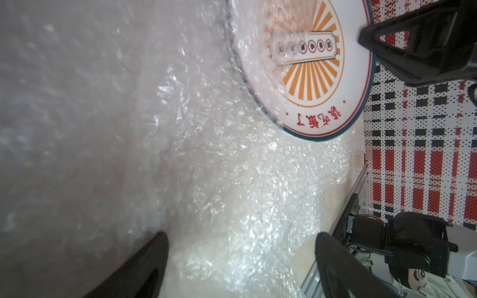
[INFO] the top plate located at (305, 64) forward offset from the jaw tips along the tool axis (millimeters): 129
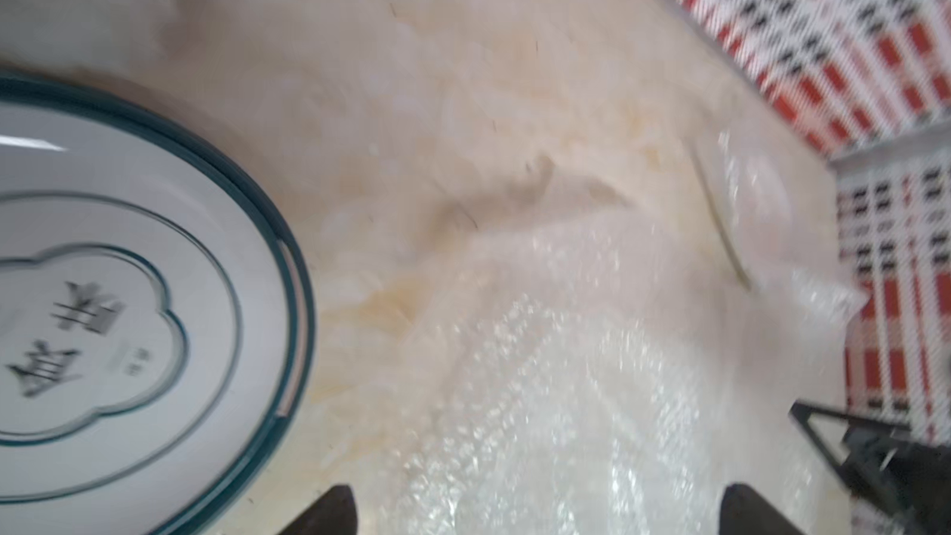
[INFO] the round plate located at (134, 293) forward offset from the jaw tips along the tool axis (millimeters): 110
